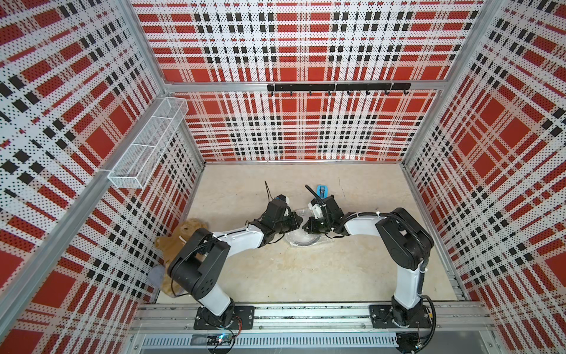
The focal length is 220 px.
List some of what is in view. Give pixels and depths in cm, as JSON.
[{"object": "blue tape dispenser", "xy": [322, 191], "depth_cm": 104.6}, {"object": "aluminium base rail", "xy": [301, 325], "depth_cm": 74.6}]
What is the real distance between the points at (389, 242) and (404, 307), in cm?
26.0
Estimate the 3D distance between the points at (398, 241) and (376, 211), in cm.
10.1
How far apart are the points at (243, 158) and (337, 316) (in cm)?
92.6
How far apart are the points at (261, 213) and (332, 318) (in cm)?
51.9
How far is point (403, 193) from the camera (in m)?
1.098
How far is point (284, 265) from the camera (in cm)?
87.0
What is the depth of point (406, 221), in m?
0.547
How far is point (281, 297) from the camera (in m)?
0.799
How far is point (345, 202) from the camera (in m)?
1.070
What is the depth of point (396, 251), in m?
0.529
